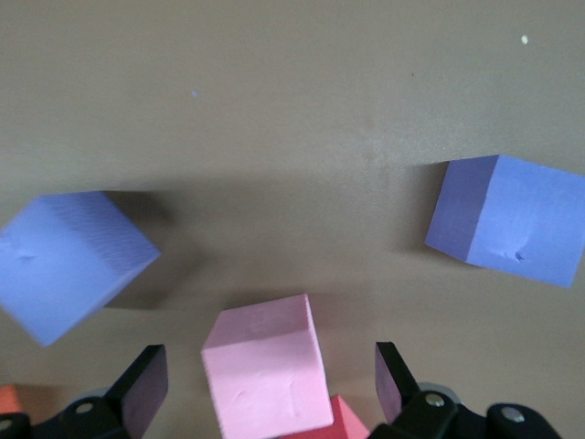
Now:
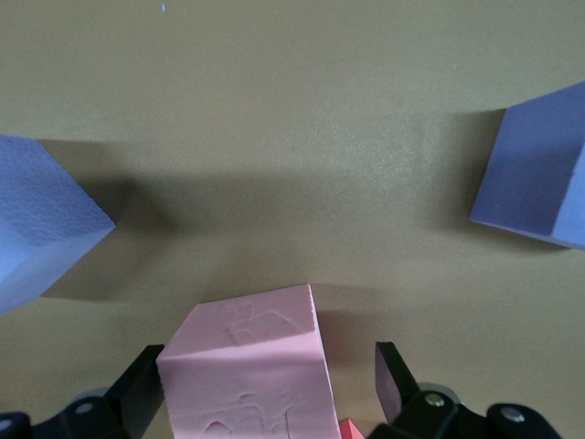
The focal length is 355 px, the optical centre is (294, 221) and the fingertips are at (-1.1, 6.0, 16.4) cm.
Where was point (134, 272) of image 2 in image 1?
[175, 286]
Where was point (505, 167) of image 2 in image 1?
[446, 208]
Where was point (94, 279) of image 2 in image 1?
[145, 293]
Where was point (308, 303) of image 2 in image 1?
[305, 309]
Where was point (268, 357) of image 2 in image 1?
[277, 348]
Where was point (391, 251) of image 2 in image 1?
[367, 267]
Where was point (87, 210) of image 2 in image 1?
[142, 244]
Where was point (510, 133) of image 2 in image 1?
[450, 182]
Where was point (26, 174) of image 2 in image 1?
[102, 221]
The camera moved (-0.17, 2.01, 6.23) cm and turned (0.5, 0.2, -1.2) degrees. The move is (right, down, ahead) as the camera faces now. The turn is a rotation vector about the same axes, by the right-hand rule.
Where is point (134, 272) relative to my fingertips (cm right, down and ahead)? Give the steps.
Match in image 1: (175, 286)
Lens distortion: small
With the camera's turn undone = (175, 286) rotated by (-0.5, -0.2, 1.2) degrees = (172, 287)
Parallax in x = 172 - 134 = 38 px
Pixels from centre = 172 - 294 = -122 px
Depth = (focal length * move right - pixels from centre * move ahead) / parallax = (355 * (-0.17) - (-122) * 6.23) / 38 = (-60.35 - (-760.06)) / 38 = 699.71 / 38 = 18.4 cm
Right of the camera = (x - centre x) * depth / focal length = (134 - 294) * 18.4 / 355 = -8.3 cm
Down from the camera = (y - centre y) * depth / focal length = (272 - 221) * 18.4 / 355 = 2.6 cm
Offset = (right, down, depth) - fingertips = (-8.3, 2.6, 18.4) - (-1.1, 6.0, 16.4) = (-7.2, -3.4, 2.0) cm
Between the fingers? no
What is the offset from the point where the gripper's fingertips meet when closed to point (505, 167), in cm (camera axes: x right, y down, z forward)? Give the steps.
Match in image 1: (446, 208)
Lens distortion: small
With the camera's turn undone = (446, 208) rotated by (-0.5, -0.2, 1.2) degrees = (445, 214)
Parallax in x = 445 - 505 = -60 px
Pixels from centre = 445 - 294 = 151 px
Depth = (focal length * move right - pixels from centre * move ahead) / parallax = (355 * (-0.17) - 151 * 6.23) / (-60) = (-60.35 - 940.73) / (-60) = -1001.08 / (-60) = 16.7 cm
Right of the camera ~ 10.1 cm
Down from the camera ~ -2.5 cm
Offset = (right, down, depth) - fingertips = (10.1, -2.5, 16.7) - (-1.1, 6.0, 16.4) = (11.2, -8.5, 0.3) cm
Between the fingers? no
